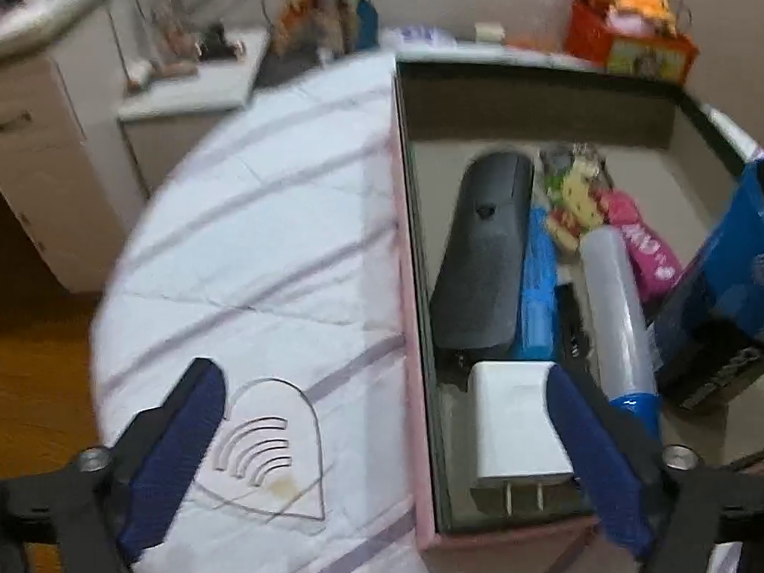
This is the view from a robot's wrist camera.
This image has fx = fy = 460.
[request] A gripper sweeps horizontally across the image from the right edge to the left edge. Which does it pass first, the plush toy or the white charger?
A) the white charger B) the plush toy
[reply] B)
[request] If columns are counted from the image's left edge, is the plush toy's column number minus the white charger's positive or negative?
A) positive B) negative
[reply] A)
[request] Sharing only one half of the picture, left or right, which half would mostly show the cartoon keychain?
A) right B) left
[reply] A)
[request] In a depth visualization where nearer surfaces are drawn brighter, which would appear brighter, the plush toy or the black remote?
A) the black remote B) the plush toy
[reply] A)
[request] To drag a selection box from the center of the white charger to the center of the blue cup in top-origin pixel coordinates, would the y displacement be positive or negative?
A) negative B) positive
[reply] A)
[request] Would the camera flash's light be stronger by the time it reached the cartoon keychain than at the blue cup?
A) no B) yes
[reply] A)
